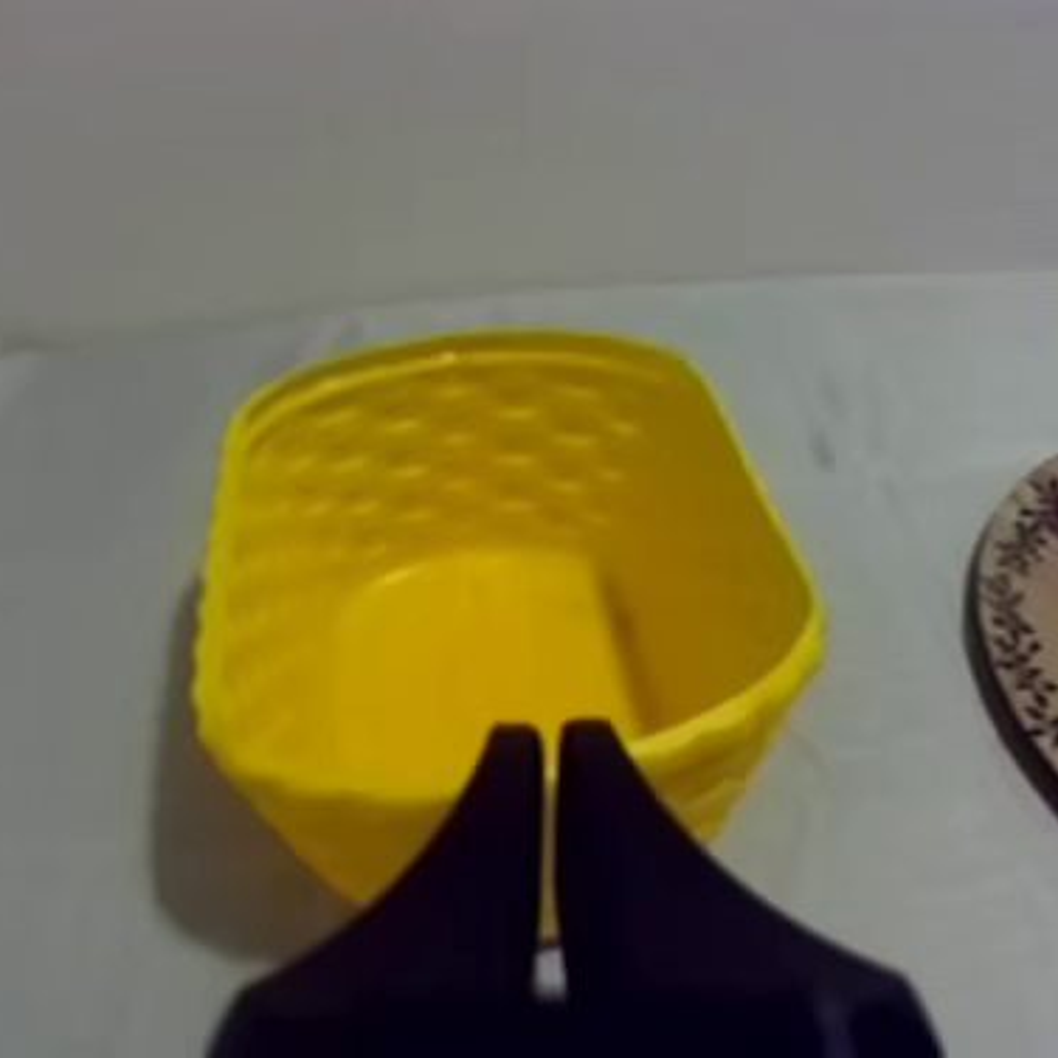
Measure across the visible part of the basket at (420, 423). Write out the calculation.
True size ≈ 19.3 cm
Opposite edges: (195, 655), (796, 547)
Size in pixels = √((796 - 195)² + (655 - 547)²) = 611 px
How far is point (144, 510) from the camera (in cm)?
56.8
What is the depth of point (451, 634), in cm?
48.1
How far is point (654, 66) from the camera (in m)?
0.62
